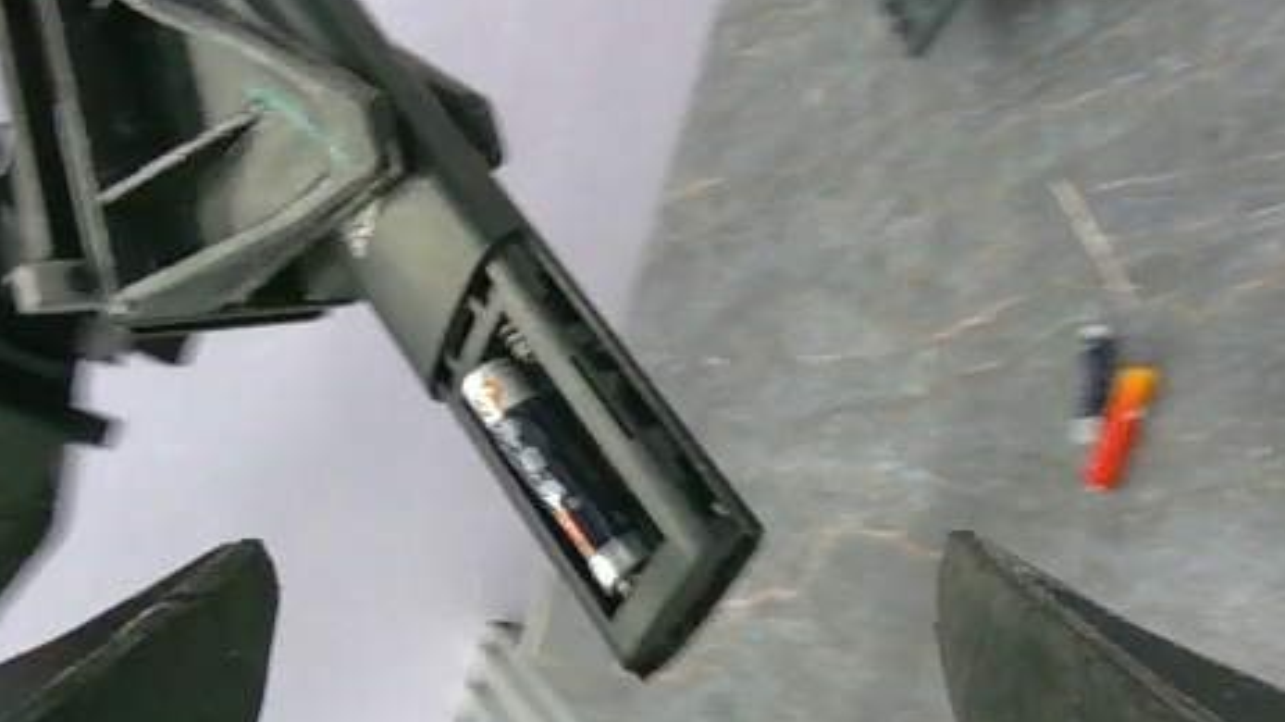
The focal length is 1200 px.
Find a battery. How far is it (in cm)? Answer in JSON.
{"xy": [525, 415], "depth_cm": 18.6}
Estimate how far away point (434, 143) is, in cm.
19.7
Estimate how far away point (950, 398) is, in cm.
48.6
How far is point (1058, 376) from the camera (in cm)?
43.7
